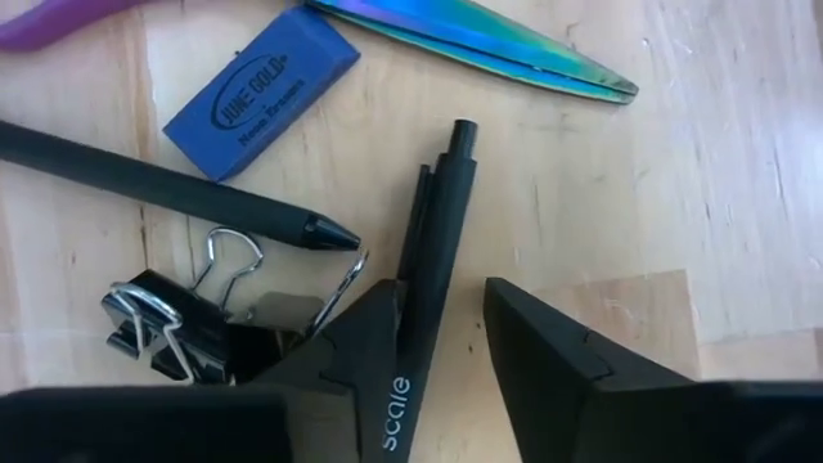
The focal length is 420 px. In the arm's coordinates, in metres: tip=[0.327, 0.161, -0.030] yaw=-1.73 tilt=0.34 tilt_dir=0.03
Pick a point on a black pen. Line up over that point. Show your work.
Black pen: pixel (431, 259)
Going straight down, the gripper lands at: (450, 304)
Gap right in the picture ≈ -0.004 m
Gap up in the picture ≈ 0.014 m
Picture right, in the arm's axes = (cos(yaw), sin(yaw)) = (cos(-1.73), sin(-1.73)) = (-0.159, -0.987)
Picture up, in the arm's axes = (-sin(yaw), cos(yaw)) = (0.987, -0.159)
Move = gap right × picture right + gap up × picture up = -0.004 × (-0.159, -0.987) + 0.014 × (0.987, -0.159) = (0.014, 0.002) m
Target = tip + move = (0.327, 0.161) + (0.014, 0.002) = (0.341, 0.163) m
Distance to move = √(0.014² + 0.002²) = 0.014 m
Lined up to begin with (within 0.02 m)? 0.014 < 0.02, so yes
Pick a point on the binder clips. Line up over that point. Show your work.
Binder clips: pixel (174, 323)
Going straight down, the gripper lands at: (450, 304)
Gap right in the picture ≈ -0.052 m
Gap up in the picture ≈ 0.003 m
Picture right, in the arm's axes = (cos(yaw), sin(yaw)) = (cos(-1.73), sin(-1.73)) = (-0.159, -0.987)
Picture up, in the arm's axes = (-sin(yaw), cos(yaw)) = (0.987, -0.159)
Move = gap right × picture right + gap up × picture up = -0.052 × (-0.159, -0.987) + 0.003 × (0.987, -0.159) = (0.011, 0.051) m
Target = tip + move = (0.327, 0.161) + (0.011, 0.051) = (0.338, 0.212) m
Distance to move = √(0.011² + 0.051²) = 0.052 m
Lined up to begin with (within 0.02 m)? 0.052 ≥ 0.02, so no
